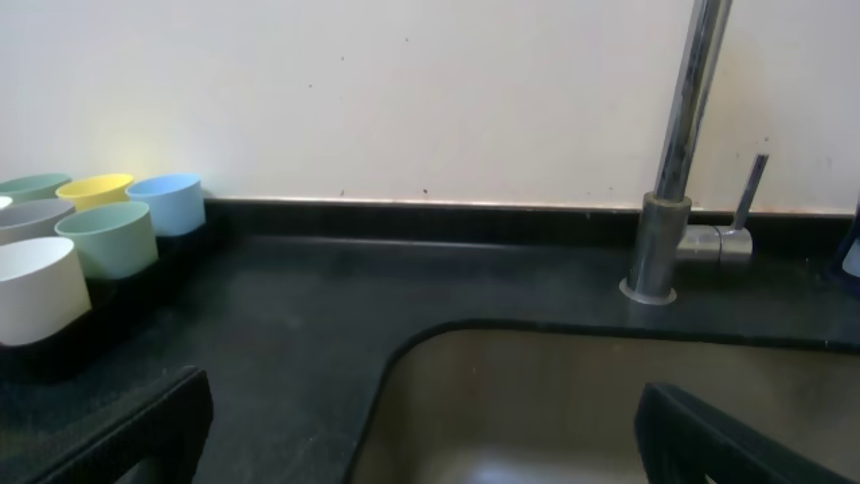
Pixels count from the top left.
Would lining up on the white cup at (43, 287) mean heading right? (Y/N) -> N.
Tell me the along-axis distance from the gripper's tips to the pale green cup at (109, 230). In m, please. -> 0.266 m.
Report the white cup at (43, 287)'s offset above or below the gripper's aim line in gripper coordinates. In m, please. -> Down: 0.108 m.
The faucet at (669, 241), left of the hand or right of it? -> Right.
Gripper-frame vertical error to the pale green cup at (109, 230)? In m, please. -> Down: 0.096 m.
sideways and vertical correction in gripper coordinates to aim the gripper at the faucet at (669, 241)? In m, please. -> Right: 0.199 m, then down: 0.097 m.
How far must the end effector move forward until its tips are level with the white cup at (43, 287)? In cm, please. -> 19.4 cm.
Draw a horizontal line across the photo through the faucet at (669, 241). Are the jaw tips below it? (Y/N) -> Y.
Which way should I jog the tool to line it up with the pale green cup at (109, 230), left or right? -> Left.
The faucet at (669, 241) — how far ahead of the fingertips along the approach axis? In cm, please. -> 25.7 cm.
